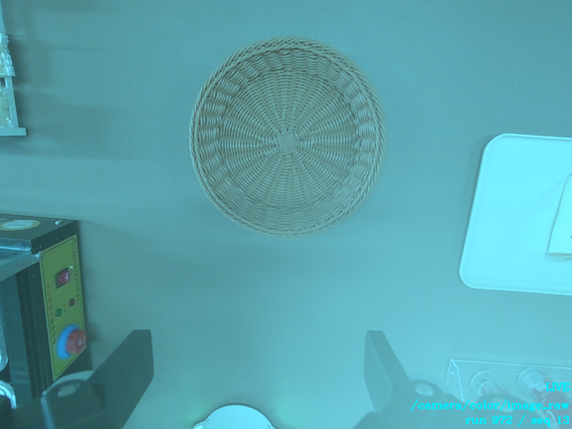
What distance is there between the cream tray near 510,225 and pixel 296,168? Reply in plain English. distance from the cream tray near 510,225 to pixel 296,168 is roughly 14.7 inches
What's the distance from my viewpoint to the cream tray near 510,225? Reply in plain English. The camera's distance to the cream tray near 510,225 comes out to 23.8 inches.
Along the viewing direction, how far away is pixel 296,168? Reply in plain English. The depth at pixel 296,168 is 23.2 inches.
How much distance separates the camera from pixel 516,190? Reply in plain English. Pixel 516,190 sits 23.2 inches from the camera.
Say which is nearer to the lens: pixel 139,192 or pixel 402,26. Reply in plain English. Between pixel 139,192 and pixel 402,26, the one more in the foreground is pixel 402,26.
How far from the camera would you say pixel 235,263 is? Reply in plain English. The estimated depth of pixel 235,263 from the camera is 25.5 inches.
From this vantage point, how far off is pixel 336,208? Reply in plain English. Measured from the camera, pixel 336,208 is 22.5 inches away.
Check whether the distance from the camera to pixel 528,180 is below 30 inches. Yes.
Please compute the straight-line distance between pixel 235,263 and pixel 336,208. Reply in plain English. Taking depth into account, pixel 235,263 and pixel 336,208 are 8.2 inches apart.
